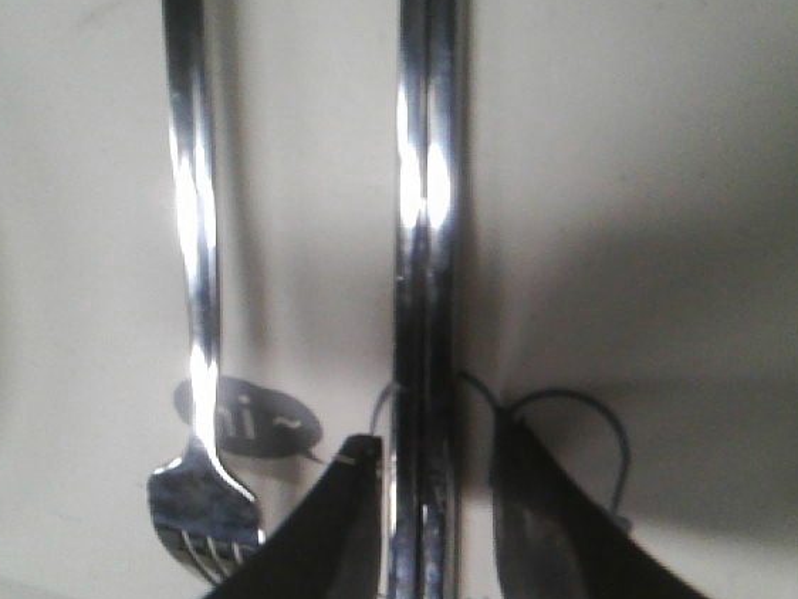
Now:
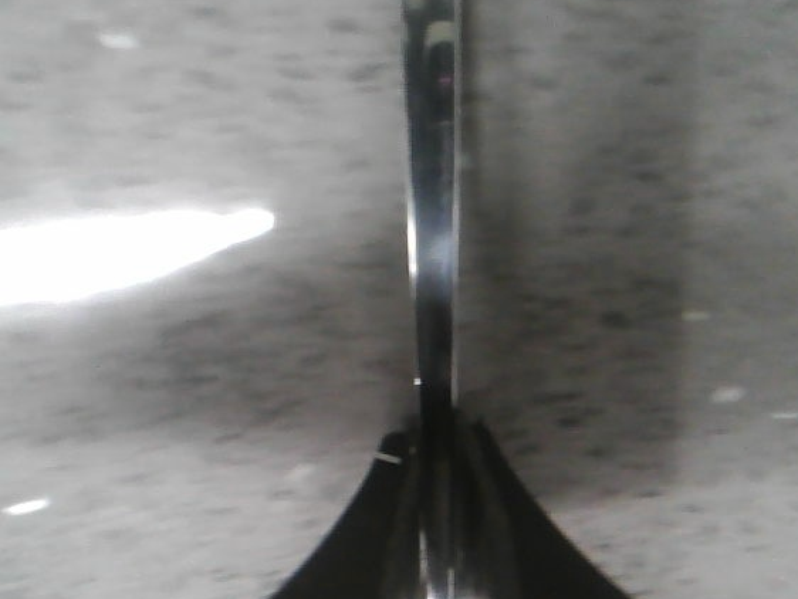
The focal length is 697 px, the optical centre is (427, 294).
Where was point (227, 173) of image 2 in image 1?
out of view
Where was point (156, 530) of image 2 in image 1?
out of view
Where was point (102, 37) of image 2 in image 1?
out of view
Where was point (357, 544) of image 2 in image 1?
on the gripper
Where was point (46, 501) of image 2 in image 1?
out of view
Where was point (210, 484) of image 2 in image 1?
out of view
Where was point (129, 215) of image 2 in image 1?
out of view
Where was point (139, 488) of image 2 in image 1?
out of view
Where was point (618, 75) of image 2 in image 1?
out of view
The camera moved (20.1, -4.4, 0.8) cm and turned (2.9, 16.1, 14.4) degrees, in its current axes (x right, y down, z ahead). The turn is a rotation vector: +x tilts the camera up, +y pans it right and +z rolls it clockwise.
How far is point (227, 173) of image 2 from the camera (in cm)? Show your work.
Same point in image 1: out of view, so can't triangulate
Depth ≈ 10.5 cm
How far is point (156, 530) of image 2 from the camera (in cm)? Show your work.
Same point in image 1: out of view, so can't triangulate
Depth ≈ 12.5 cm
